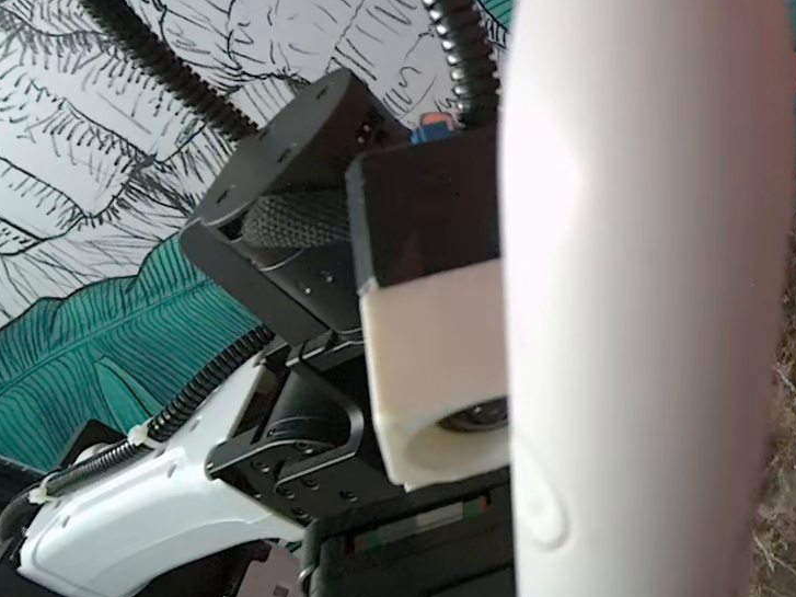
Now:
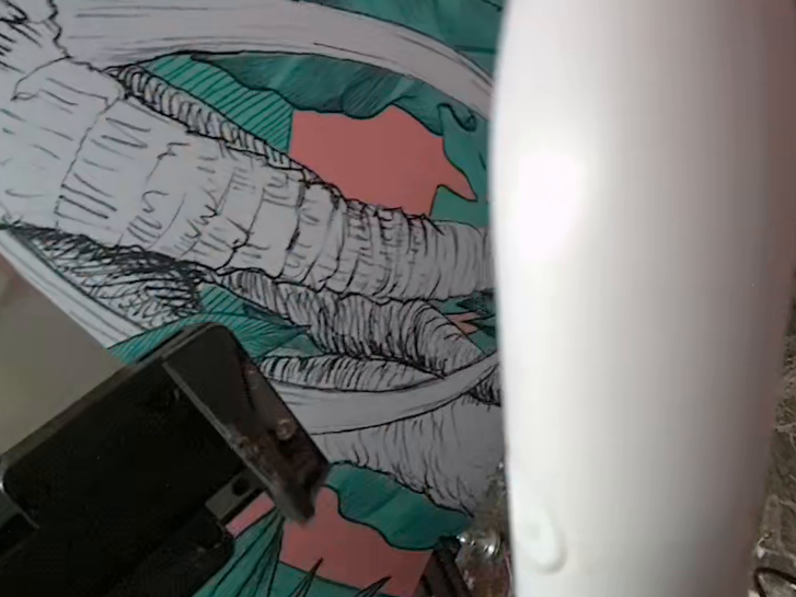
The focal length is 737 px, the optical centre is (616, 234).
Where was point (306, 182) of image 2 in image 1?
hidden
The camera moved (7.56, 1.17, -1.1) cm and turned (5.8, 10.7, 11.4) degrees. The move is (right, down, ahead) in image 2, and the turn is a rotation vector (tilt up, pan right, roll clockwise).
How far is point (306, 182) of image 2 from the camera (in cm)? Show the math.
In image 1: hidden, so can't triangulate
Depth by eye ≈ 68.6 cm
